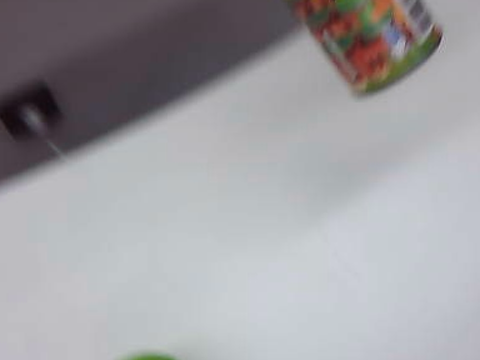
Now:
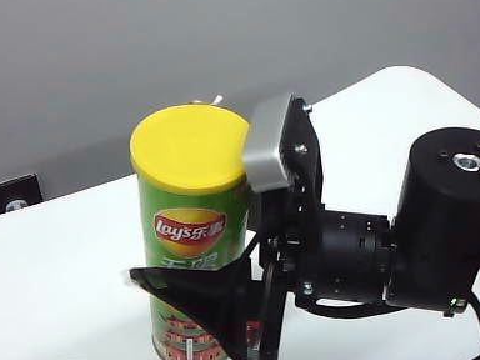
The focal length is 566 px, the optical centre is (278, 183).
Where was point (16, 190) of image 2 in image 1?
[27, 98]
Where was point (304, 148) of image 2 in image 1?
moved
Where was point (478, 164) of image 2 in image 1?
moved
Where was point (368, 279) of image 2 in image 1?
moved
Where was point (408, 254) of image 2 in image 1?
moved
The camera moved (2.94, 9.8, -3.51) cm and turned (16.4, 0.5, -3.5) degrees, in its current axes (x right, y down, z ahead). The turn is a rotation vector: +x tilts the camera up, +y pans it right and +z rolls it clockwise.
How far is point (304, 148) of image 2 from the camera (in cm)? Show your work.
In image 1: it moved, so can't triangulate
Depth ≈ 28.7 cm
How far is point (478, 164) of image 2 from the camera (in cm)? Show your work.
In image 1: it moved, so can't triangulate
Depth ≈ 27.0 cm
